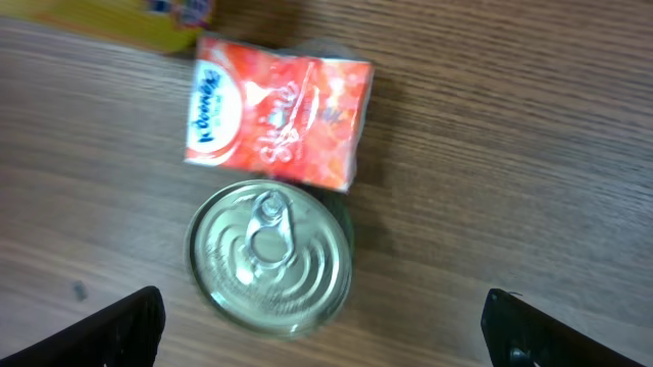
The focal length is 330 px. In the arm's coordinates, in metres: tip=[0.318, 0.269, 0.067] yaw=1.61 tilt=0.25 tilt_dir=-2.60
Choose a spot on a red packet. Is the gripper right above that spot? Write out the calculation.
Red packet: at (278, 126)
Going straight down, the gripper lands at: (336, 247)
Error right in the image ≈ -0.024 m
Error up in the image ≈ 0.049 m
Image right, in the arm's axes = (cos(yaw), sin(yaw)) = (cos(1.61), sin(1.61)) = (-0.039, 0.999)
Image up, in the arm's axes = (-sin(yaw), cos(yaw)) = (-0.999, -0.039)
Move = error right × image right + error up × image up = -0.024 × (-0.039, 0.999) + 0.049 × (-0.999, -0.039) = (-0.048, -0.026) m
New position = tip + move = (0.318, 0.269) + (-0.048, -0.026) = (0.270, 0.243) m
Distance to move = √((-0.048)² + (-0.026)²) = 0.055 m
Lined up (within 0.02 m)? 0.055 ≥ 0.02, so no
